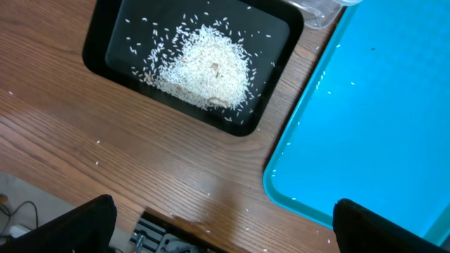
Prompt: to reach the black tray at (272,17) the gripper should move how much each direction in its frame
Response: 6.6 cm right; 7.0 cm up; 28.8 cm forward

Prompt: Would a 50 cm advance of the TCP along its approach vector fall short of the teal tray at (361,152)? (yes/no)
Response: no

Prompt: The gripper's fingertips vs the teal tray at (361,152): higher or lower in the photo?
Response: lower

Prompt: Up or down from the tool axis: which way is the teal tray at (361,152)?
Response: down

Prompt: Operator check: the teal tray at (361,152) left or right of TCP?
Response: right

